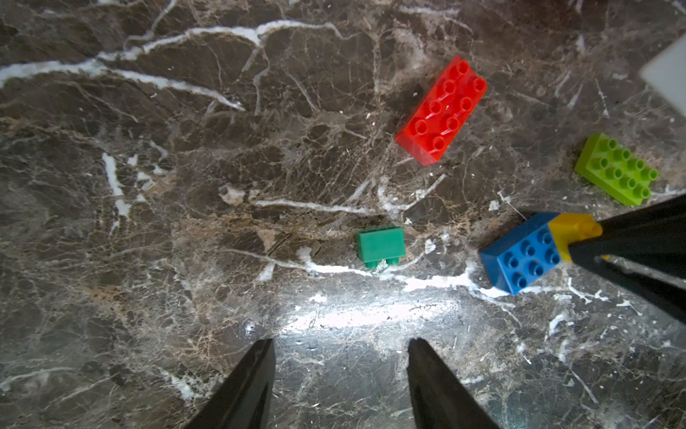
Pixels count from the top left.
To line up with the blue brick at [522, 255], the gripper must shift right.
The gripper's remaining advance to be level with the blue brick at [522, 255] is 8.4 cm.
